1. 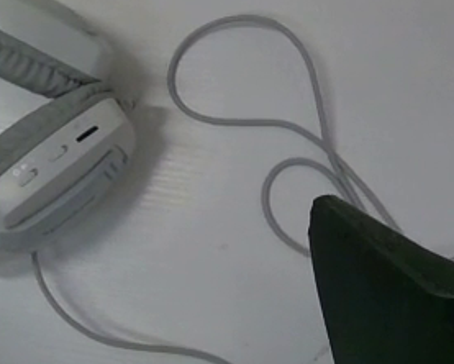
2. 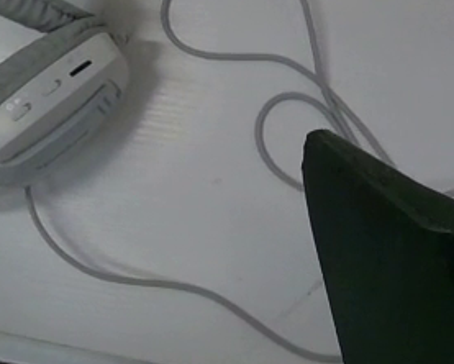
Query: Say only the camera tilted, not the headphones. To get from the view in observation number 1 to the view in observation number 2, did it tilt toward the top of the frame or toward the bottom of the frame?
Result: toward the bottom of the frame
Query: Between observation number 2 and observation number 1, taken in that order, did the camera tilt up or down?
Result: up
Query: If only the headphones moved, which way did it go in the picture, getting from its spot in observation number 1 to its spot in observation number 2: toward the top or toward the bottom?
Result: toward the top
